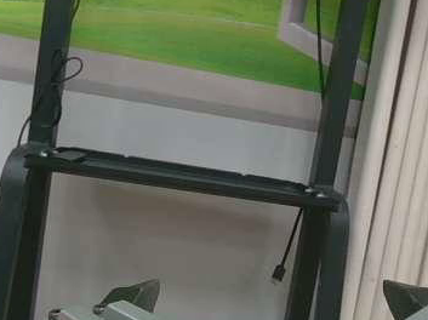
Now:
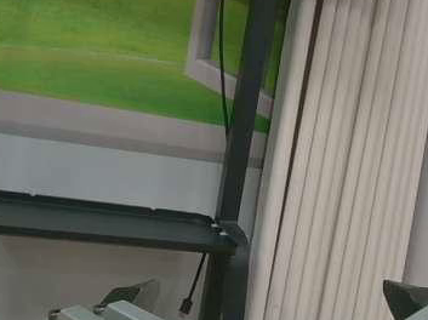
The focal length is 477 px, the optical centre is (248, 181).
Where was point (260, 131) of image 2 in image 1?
[355, 99]
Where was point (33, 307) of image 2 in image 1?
[123, 270]
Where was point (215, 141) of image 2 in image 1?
[309, 108]
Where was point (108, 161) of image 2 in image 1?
[200, 126]
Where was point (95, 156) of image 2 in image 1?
[187, 120]
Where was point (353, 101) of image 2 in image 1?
out of view
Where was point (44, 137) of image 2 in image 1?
[139, 100]
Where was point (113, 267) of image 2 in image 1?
[202, 234]
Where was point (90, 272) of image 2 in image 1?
[179, 238]
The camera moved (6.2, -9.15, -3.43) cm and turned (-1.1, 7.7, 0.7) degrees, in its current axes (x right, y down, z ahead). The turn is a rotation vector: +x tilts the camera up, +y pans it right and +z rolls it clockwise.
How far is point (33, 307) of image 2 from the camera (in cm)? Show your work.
In image 1: (123, 270)
Lens distortion: small
Without the rotation = (123, 270) rotated by (1.1, -7.7, -0.7) degrees = (53, 266)
Parallax in y = 266 − 307 = -41 px
Pixels from centre = 266 − 181 = 85 px
Depth = (focal length × move down − pixels from centre × move ahead) ÷ parallax = (477 × (-9.15) − 85 × (-3.43)) ÷ (-41) = (-4364.55 − (-291.55)) ÷ (-41) = -4073 ÷ (-41) = 99.3 cm
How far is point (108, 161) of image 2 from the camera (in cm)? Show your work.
In image 1: (200, 126)
Lens distortion: small
Without the rotation = (200, 126) rotated by (1.1, -7.7, -0.7) degrees = (133, 116)
Parallax in y = 116 − 161 = -45 px
Pixels from centre = 116 − 181 = -65 px
Depth = (focal length × move down − pixels from centre × move ahead) ÷ parallax = (477 × (-9.15) − (-65) × (-3.43)) ÷ (-45) = (-4364.55 − 222.95) ÷ (-45) = -4587.5 ÷ (-45) = 101.9 cm
